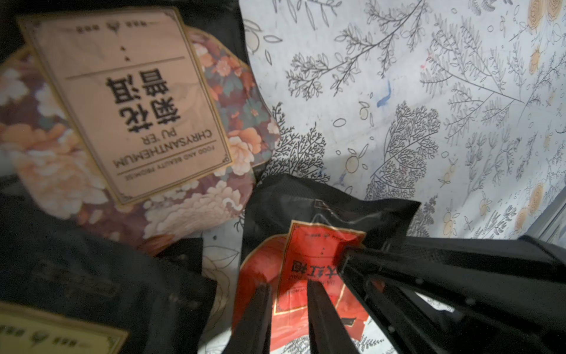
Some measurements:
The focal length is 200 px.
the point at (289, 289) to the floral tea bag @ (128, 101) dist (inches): 4
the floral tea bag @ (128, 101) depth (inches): 2
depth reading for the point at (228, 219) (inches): 3
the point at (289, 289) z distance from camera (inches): 4
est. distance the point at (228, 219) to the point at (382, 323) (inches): 3
